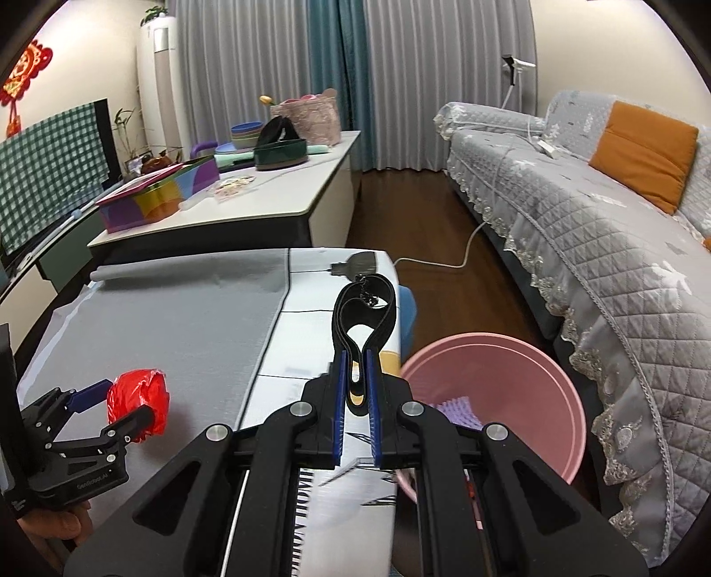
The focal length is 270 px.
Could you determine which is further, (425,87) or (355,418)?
(425,87)

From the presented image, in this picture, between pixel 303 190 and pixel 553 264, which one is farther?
pixel 553 264

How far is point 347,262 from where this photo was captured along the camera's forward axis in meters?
0.371

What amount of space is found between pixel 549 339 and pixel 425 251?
584mm

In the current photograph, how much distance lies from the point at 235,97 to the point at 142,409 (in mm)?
2401

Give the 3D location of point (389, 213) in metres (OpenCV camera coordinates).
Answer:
(0.170, -0.391, 1.331)

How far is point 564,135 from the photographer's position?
1.024 m

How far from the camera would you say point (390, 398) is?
0.084 meters

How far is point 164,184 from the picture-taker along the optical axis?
0.395m

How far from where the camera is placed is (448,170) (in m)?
1.464

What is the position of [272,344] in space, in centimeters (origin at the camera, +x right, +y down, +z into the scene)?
(-9.5, 6.1, 29.9)

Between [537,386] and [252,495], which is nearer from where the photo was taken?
[252,495]

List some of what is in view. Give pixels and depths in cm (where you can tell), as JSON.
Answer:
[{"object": "multicoloured box", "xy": [156, 195], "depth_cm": 38.8}, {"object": "grey quilted sofa", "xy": [600, 231]}, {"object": "dark green round tin", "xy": [280, 153], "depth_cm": 58.7}, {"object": "black strap", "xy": [365, 311], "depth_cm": 14.1}, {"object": "wood floor", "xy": [409, 249], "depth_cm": 104.5}, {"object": "white patterned cloth", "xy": [320, 502], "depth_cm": 16.0}]

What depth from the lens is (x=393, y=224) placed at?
1.227m

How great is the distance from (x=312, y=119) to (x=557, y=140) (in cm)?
141.1

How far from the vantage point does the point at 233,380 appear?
0.860ft

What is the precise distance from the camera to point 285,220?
0.363m

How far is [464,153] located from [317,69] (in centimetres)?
131.5
